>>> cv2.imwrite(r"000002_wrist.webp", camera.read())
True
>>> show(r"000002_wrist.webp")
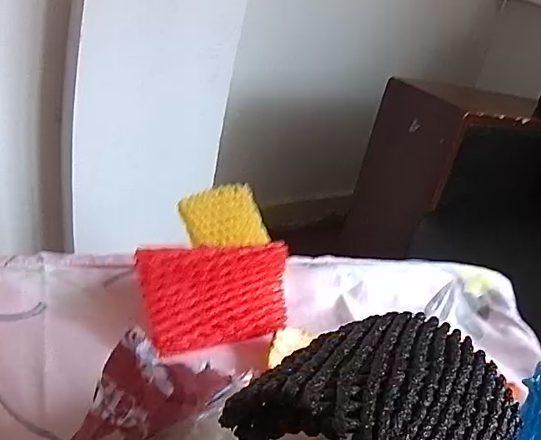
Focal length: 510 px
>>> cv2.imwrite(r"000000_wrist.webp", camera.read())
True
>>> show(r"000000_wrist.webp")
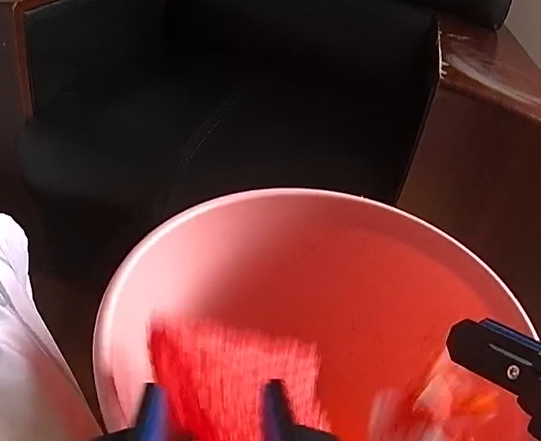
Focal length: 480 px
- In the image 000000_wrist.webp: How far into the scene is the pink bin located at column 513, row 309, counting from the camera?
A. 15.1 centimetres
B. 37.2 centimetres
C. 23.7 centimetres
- C.
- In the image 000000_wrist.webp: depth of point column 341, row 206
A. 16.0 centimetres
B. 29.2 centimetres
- B.
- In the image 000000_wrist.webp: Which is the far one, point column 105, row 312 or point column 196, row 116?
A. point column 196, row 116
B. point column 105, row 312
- A.
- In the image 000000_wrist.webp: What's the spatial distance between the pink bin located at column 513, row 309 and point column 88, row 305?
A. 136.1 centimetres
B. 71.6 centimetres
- B.
